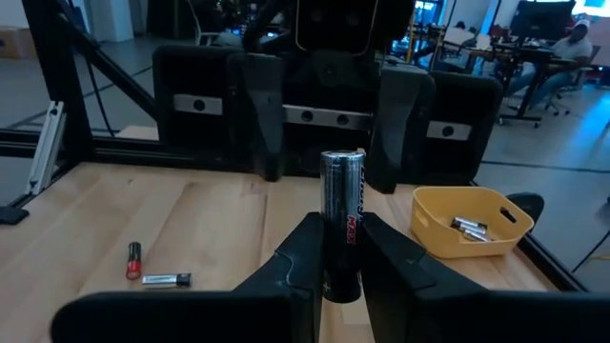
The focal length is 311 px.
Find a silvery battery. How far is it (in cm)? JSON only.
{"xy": [343, 204], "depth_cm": 9.6}
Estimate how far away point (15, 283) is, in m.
0.323
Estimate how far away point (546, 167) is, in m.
2.994
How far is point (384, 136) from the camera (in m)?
0.124
